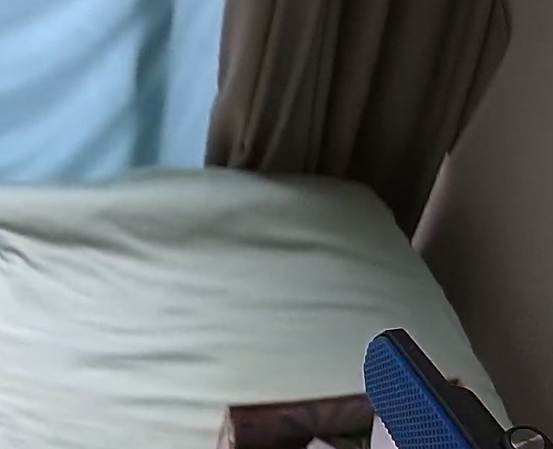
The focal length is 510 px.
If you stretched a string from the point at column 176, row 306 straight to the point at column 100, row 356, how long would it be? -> Estimated: 14.5 cm.
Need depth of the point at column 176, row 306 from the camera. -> It's 75.3 cm away.
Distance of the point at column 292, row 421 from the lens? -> Close to 57.6 cm.
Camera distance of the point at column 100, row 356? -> The point at column 100, row 356 sits about 65.4 cm away.
